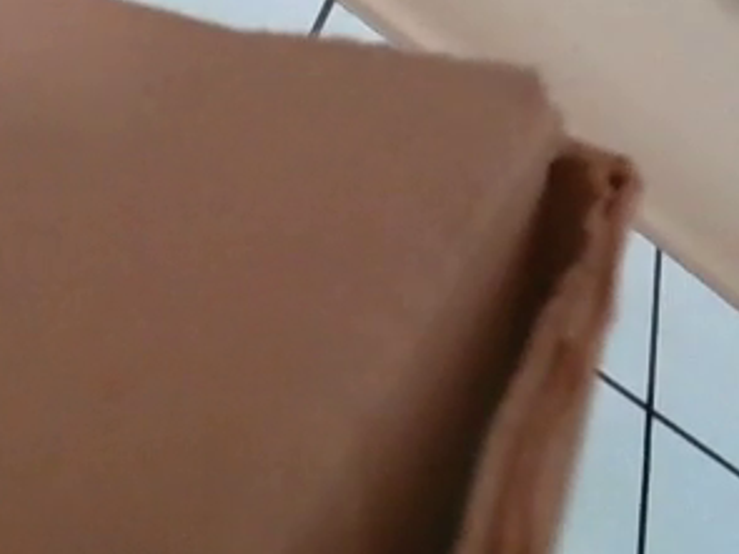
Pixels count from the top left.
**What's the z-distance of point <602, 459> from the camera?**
Approximately 39.8 centimetres.

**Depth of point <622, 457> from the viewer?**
40.7 centimetres from the camera.

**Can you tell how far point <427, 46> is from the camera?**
46.2 centimetres from the camera.

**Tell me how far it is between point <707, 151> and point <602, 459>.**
About 17.3 centimetres.

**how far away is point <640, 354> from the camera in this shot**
It's 44.7 centimetres away.

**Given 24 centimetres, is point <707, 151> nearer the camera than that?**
No

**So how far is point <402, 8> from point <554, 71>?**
Estimated: 7.7 centimetres.

